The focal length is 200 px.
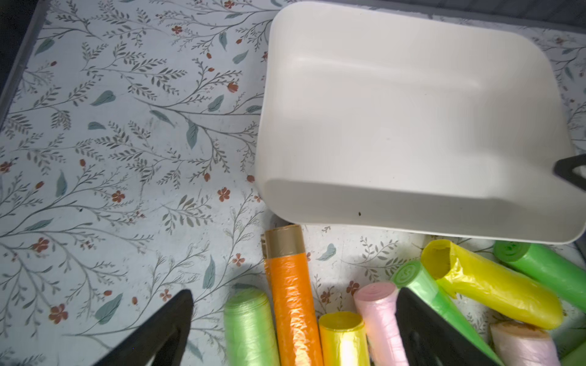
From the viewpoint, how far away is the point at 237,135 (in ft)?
0.935

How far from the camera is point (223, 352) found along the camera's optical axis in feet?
0.740

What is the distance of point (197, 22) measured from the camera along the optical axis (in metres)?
0.321

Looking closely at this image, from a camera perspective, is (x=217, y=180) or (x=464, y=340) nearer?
(x=464, y=340)

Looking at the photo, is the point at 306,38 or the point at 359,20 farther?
the point at 306,38

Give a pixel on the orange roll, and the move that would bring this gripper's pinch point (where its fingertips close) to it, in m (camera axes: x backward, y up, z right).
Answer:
(292, 285), offset (-0.115, -0.048, 0.000)

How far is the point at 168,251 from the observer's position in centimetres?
24.4

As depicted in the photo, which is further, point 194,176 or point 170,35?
point 170,35

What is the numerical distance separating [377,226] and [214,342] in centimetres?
21.3

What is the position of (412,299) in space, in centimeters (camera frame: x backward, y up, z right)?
(-8.4, -4.5, 4.9)

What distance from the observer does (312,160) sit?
28.1cm

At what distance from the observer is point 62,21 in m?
0.299

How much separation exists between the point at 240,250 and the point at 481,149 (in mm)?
376

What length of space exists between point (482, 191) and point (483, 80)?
0.546 ft

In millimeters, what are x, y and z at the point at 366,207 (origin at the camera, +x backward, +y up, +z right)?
(-273, -31, 98)

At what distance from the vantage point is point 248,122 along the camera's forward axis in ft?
0.954

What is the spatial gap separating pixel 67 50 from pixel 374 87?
44.5 cm

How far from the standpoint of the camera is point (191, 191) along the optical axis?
10.33 inches
